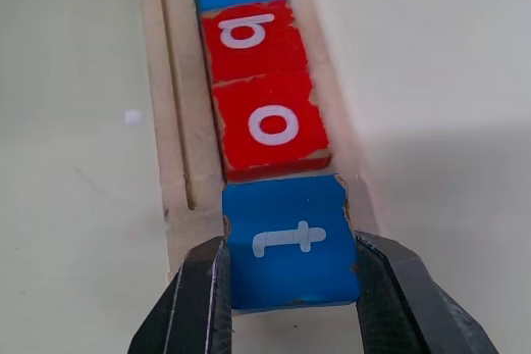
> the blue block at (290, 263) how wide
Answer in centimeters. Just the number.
3.0
